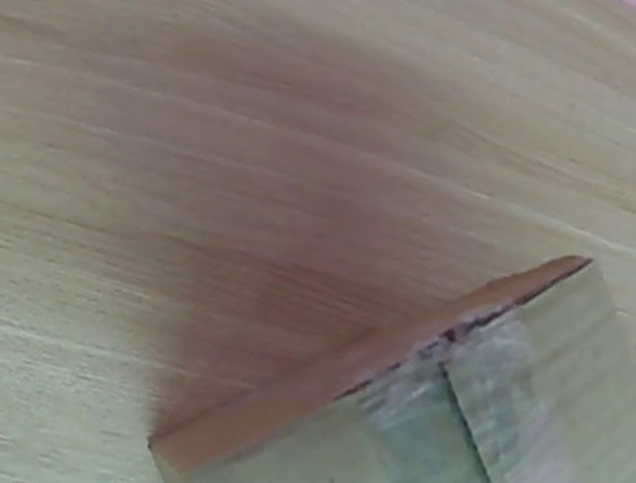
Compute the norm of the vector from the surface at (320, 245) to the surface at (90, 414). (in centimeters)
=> 13.8 centimeters
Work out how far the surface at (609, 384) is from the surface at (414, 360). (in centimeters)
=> 6.3 centimeters
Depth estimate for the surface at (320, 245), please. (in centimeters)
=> 34.1 centimeters
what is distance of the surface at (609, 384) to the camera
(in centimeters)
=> 17.9 centimeters
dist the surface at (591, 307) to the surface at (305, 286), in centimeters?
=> 17.3 centimeters
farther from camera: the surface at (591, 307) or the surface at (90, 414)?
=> the surface at (90, 414)
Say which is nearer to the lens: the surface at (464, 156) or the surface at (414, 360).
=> the surface at (414, 360)
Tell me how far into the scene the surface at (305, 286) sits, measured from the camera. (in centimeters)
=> 33.3 centimeters
